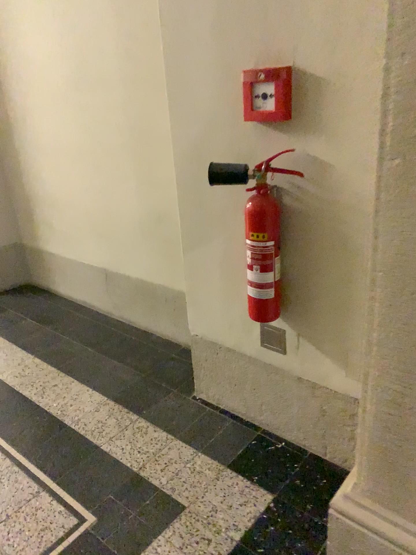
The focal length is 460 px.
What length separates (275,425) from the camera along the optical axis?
172cm

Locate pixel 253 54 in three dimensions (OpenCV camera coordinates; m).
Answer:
(0.13, -0.59, 1.25)

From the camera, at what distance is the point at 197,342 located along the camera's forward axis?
1850mm

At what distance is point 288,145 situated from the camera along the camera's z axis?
4.21 feet

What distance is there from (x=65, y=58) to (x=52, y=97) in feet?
0.80

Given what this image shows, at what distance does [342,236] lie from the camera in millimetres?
1274

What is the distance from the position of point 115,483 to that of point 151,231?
1.12 m

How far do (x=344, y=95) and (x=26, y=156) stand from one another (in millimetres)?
2143

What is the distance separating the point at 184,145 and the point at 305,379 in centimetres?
88

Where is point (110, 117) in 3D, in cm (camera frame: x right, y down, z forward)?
(-44, -71, 211)

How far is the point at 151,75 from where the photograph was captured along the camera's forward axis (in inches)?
73.3

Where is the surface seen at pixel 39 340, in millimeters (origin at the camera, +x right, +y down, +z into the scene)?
(-907, 372, 2486)

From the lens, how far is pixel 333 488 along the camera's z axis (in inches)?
57.8

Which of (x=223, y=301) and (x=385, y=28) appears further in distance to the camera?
(x=223, y=301)

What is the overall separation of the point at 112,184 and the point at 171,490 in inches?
55.9

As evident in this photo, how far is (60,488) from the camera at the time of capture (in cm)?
156

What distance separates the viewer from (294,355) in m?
1.53

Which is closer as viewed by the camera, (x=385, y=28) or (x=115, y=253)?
(x=385, y=28)

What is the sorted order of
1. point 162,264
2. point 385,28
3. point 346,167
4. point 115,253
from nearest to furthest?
1. point 385,28
2. point 346,167
3. point 162,264
4. point 115,253

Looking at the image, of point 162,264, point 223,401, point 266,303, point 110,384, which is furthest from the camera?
point 162,264

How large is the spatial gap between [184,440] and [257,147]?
109 cm

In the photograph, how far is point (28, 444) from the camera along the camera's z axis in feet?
5.78

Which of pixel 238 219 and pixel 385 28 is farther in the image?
pixel 238 219
